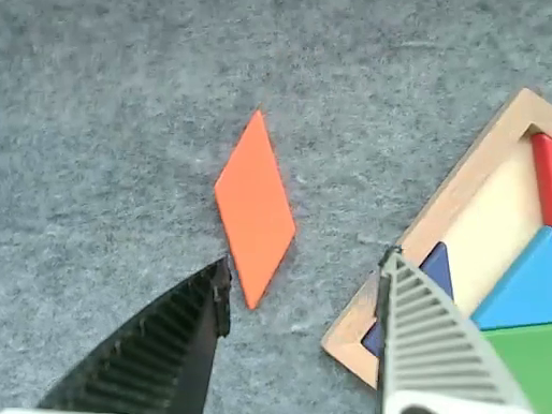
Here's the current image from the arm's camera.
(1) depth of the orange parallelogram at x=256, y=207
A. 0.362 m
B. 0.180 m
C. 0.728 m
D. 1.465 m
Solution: B. 0.180 m
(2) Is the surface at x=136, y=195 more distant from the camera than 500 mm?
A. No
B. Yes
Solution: A. No
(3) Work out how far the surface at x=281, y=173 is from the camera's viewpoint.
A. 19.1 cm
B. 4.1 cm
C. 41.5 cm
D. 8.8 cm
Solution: A. 19.1 cm
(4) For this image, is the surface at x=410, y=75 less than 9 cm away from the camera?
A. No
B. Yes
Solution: A. No
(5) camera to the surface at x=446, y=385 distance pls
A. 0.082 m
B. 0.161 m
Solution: A. 0.082 m
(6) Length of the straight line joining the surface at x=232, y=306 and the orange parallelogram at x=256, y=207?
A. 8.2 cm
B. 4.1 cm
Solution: B. 4.1 cm
